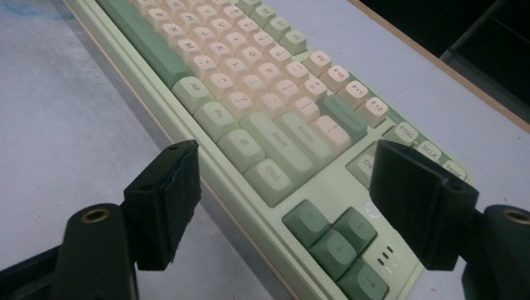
Planning a pinch grasp: is the Ctrl key seen at [269, 180] narrower than the 2 inches finger gap? Yes
distance from the keyboard seen at [238, 89] to the Ctrl key seen at [269, 180]? About 2.7 inches
Which one is more in the foreground, the green space bar or the Ctrl key seen at [269, 180]? The Ctrl key
